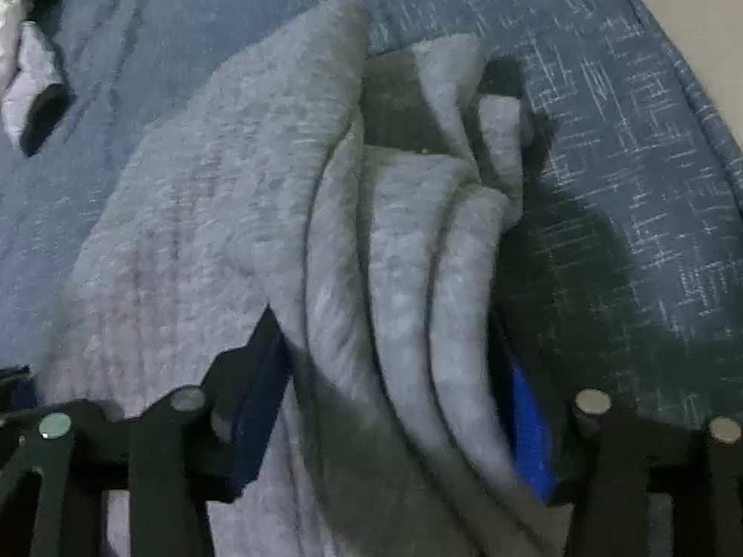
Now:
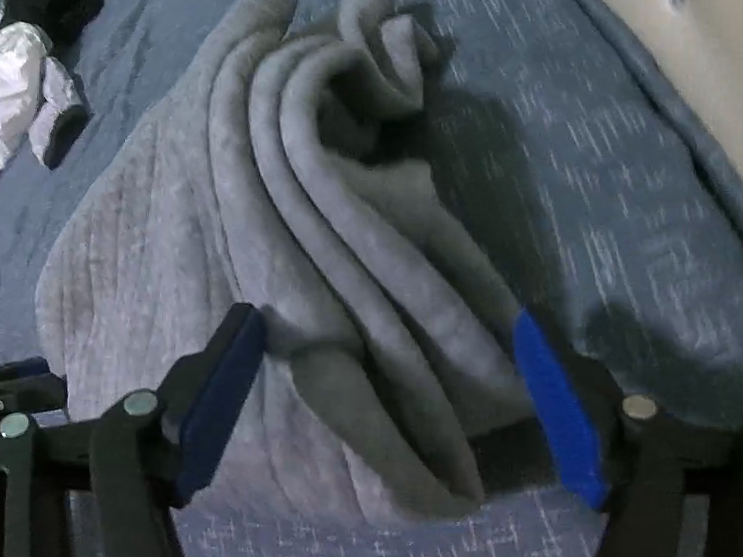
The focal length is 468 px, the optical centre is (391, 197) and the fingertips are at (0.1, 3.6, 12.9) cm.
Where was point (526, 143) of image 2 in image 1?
[635, 283]
